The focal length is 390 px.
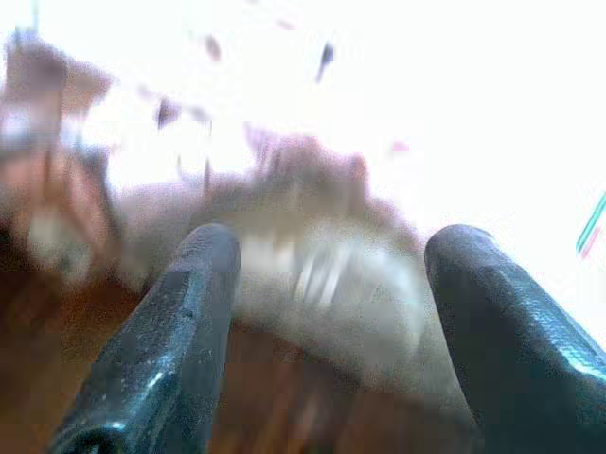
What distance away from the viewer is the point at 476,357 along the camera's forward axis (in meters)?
0.07

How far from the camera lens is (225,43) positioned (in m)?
0.30

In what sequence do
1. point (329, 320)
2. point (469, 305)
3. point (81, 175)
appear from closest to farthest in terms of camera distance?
point (469, 305)
point (81, 175)
point (329, 320)

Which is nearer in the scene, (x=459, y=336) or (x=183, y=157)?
(x=459, y=336)

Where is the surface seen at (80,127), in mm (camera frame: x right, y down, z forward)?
(-172, -77, 291)

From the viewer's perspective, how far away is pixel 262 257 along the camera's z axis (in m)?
0.34

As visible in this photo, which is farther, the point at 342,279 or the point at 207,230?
the point at 342,279

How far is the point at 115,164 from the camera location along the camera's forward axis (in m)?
0.29

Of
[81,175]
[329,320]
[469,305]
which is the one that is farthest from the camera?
[329,320]

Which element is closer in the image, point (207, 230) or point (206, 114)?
point (207, 230)

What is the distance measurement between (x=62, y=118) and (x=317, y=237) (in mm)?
221

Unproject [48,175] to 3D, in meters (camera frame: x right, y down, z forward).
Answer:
(-0.199, -0.041, 0.295)

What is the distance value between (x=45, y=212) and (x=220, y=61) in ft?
0.60

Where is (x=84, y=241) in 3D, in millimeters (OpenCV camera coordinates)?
(-173, 11, 300)

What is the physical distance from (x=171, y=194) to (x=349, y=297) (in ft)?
0.56

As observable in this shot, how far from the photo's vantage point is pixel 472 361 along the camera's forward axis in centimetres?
7.7

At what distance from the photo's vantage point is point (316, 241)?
0.33m

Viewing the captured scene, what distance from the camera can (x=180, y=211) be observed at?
0.30 meters

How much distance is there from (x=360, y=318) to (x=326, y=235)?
8.1 cm

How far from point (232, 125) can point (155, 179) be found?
0.07 metres

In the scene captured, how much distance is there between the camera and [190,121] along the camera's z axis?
28.8 cm

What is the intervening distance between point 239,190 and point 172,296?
0.24 m

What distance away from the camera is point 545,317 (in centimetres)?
6.1
